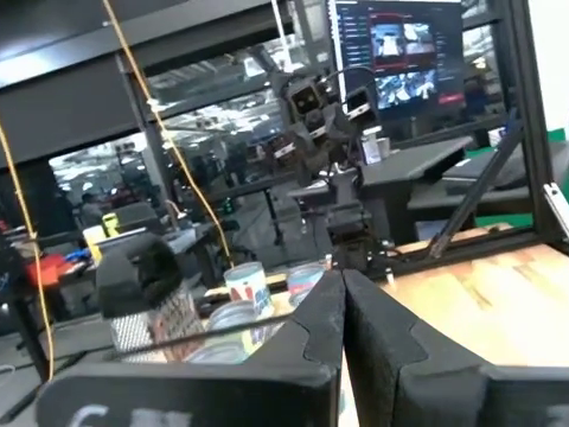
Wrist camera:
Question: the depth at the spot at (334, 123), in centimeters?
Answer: Looks like 62.3 centimetres.

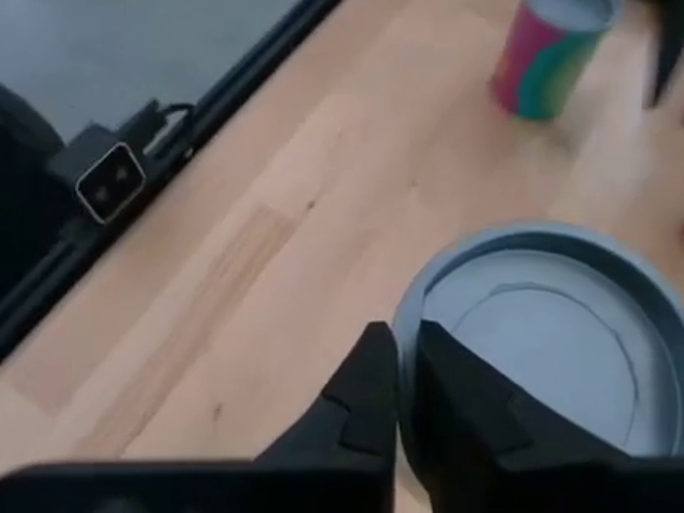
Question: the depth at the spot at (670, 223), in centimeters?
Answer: Looks like 37.0 centimetres.

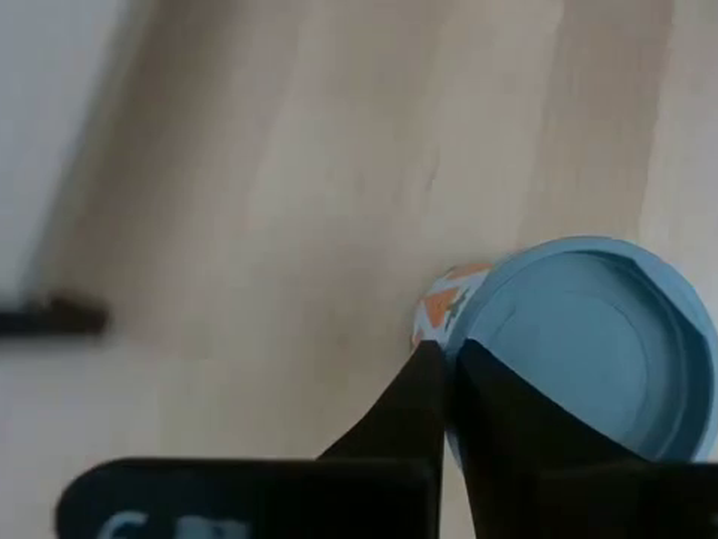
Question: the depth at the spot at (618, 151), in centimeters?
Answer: Looks like 18.2 centimetres.

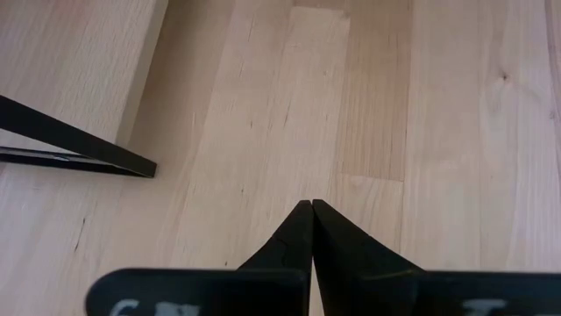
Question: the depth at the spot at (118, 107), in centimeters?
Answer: Looks like 16.2 centimetres.

